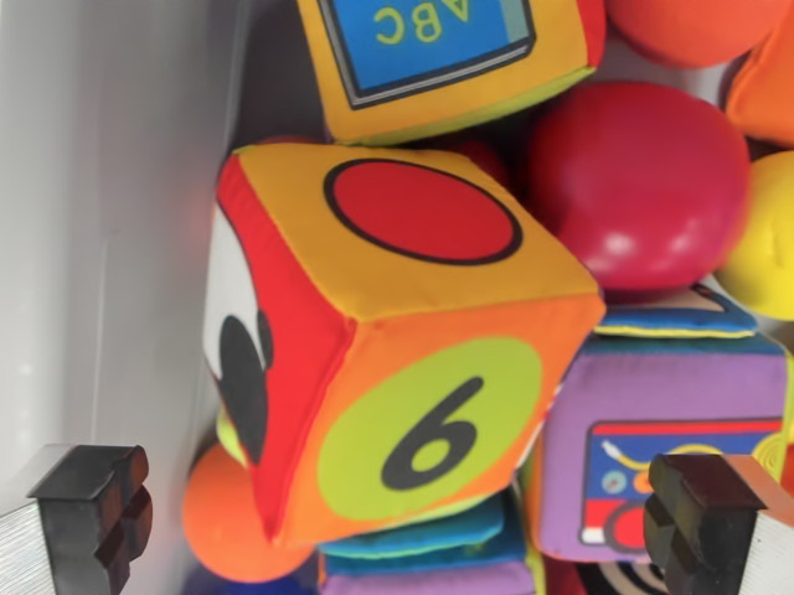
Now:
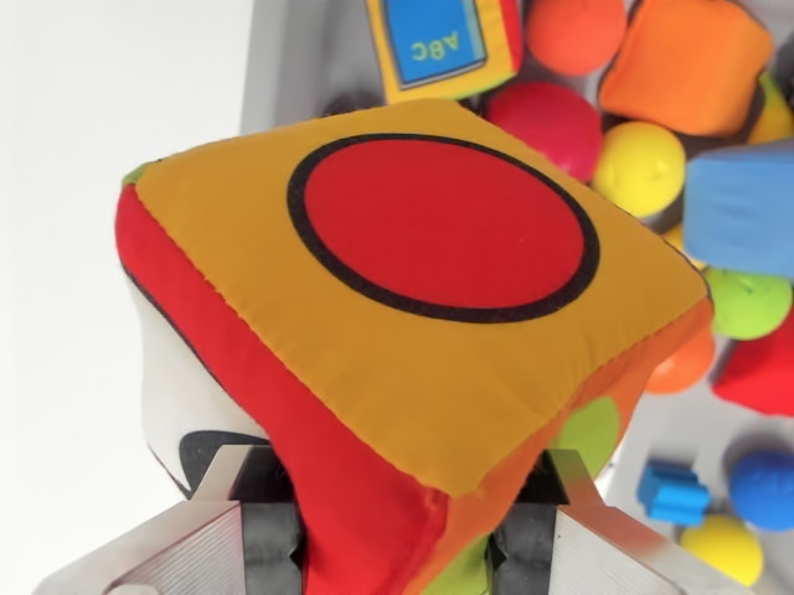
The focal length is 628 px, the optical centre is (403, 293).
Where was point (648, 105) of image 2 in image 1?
out of view
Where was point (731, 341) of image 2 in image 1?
out of view
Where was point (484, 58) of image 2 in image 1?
[528, 41]
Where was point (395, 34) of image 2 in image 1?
out of view
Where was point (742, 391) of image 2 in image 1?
out of view
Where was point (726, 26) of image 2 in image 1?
out of view
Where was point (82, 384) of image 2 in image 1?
out of view
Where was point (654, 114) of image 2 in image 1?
out of view
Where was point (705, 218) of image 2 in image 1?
out of view
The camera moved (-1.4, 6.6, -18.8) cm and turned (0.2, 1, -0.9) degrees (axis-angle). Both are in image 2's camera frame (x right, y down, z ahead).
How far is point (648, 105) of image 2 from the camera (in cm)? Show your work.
Match in image 1: out of view, so can't triangulate
Depth by eye ≈ 40.5 cm
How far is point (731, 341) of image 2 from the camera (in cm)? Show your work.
Match in image 1: out of view, so can't triangulate
Depth by eye ≈ 48.0 cm
